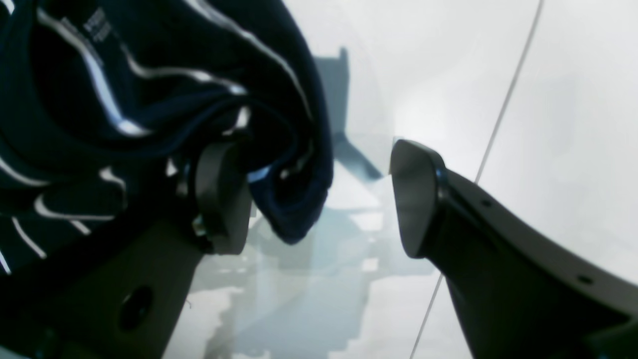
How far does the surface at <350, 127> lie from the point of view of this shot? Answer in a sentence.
The surface at <350, 127> appears at a camera distance of 11.2 cm.
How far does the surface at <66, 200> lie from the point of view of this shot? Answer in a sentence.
The surface at <66, 200> appears at a camera distance of 11.2 cm.
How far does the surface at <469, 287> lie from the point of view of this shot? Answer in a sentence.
The surface at <469, 287> appears at a camera distance of 7.0 cm.
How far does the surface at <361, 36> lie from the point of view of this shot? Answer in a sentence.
The surface at <361, 36> appears at a camera distance of 9.7 cm.
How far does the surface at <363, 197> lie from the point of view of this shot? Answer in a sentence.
The surface at <363, 197> appears at a camera distance of 12.8 cm.
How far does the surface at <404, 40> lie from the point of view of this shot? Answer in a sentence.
The surface at <404, 40> appears at a camera distance of 9.8 cm.
